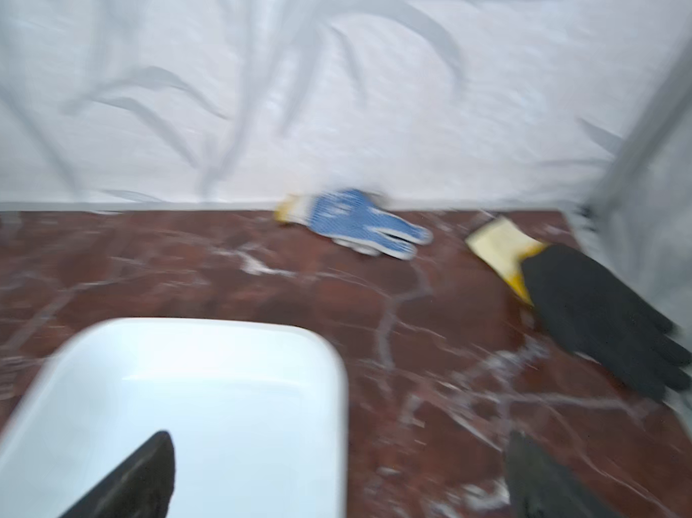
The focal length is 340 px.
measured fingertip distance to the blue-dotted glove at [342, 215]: 15.3 inches
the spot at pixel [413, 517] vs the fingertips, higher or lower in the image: lower
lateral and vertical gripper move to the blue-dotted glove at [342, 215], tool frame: 0.2 inches to the right, 3.2 inches down
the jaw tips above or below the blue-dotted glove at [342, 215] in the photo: below
